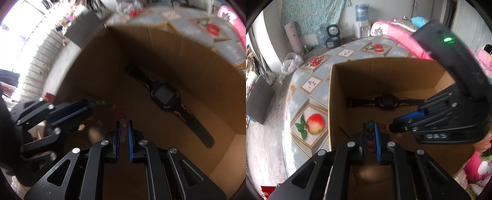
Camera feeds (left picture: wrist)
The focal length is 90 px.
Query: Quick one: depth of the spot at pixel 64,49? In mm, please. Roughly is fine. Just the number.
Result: 1491
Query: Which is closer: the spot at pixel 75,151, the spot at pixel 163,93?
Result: spot at pixel 75,151
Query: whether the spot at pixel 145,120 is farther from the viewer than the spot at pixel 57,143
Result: yes
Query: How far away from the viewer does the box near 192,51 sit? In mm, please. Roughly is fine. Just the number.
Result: 63
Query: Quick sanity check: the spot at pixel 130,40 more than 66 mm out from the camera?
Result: yes
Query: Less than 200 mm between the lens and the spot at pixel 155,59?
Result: yes
